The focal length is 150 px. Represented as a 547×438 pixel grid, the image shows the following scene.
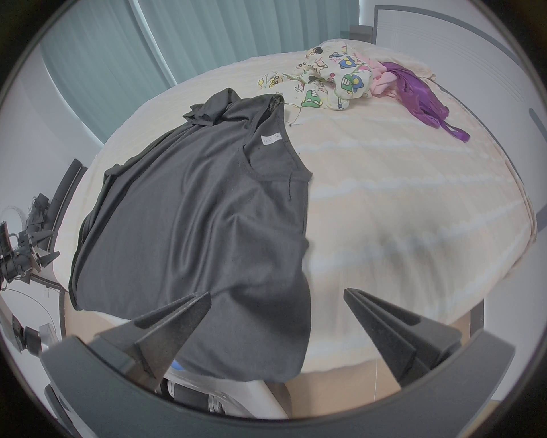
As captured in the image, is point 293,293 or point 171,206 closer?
point 293,293

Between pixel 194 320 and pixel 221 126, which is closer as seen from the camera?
pixel 194 320

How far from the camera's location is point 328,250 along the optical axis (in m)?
0.13

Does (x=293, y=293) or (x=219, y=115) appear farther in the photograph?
(x=219, y=115)

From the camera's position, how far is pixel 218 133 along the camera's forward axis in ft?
0.74

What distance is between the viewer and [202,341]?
0.11 m

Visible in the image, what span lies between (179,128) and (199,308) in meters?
0.39

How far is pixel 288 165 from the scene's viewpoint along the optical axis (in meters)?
0.19

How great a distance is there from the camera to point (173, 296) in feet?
0.43

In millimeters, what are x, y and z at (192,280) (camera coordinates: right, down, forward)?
(-85, 64, 137)

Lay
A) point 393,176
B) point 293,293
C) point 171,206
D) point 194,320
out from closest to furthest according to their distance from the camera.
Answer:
point 194,320 → point 293,293 → point 393,176 → point 171,206

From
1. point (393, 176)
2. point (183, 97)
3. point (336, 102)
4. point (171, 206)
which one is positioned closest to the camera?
point (393, 176)

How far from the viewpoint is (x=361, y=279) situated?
4.63 inches

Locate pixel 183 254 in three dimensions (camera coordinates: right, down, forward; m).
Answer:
(-0.103, 0.041, 0.153)

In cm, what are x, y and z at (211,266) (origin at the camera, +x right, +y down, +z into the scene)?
(-6.2, 4.8, 13.9)

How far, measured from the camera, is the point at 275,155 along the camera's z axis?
0.20 metres

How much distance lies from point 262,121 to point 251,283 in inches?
9.66

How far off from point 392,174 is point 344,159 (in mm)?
69

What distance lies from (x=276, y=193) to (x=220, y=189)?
0.07 meters

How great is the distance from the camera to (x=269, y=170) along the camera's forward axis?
187 mm

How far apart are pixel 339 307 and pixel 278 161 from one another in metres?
0.18

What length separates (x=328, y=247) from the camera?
135 millimetres

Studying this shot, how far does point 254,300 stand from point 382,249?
0.13 metres
